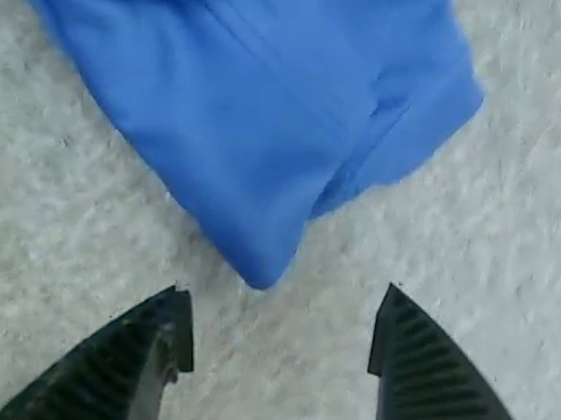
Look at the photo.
1. Need depth of the blue shirt near (253, 75) from the camera. Use cm. Leave out the unit.
19.6
2. The spot at (350, 323) or the spot at (168, 283): which one is nearer the camera?
spot at (168, 283)
3. Depth estimate for the spot at (512, 364), please. Use cm. Leave out the unit.
36.3
4. I want to know how far the spot at (289, 219) is from the camera. Use cm. Leave out the unit.
20.8
5. Do you think the spot at (294, 318) or the spot at (269, 4) is closer to the camera?
spot at (269, 4)
6. Find the distance between the spot at (205, 88) and the camera. Use cm. Leave out the unit.
19.1
7. Distance between the blue shirt near (253, 75) and the spot at (269, 4) please
Use cm. Leave out the unit.
2.3
8. how far is the spot at (512, 364) from the spot at (168, 283) in real life
Use cm. Leave out the unit.
23.5
